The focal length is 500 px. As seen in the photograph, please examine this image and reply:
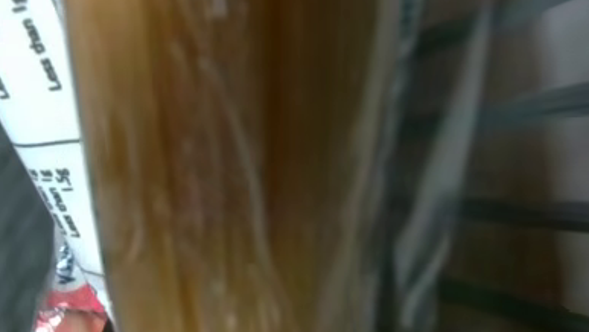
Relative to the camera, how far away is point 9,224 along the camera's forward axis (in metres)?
0.244

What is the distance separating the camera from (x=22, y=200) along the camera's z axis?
0.246 m

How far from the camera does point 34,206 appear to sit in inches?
9.76

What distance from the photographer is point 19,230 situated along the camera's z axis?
0.246 metres

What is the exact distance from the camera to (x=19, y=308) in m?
0.245

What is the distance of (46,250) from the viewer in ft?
0.820
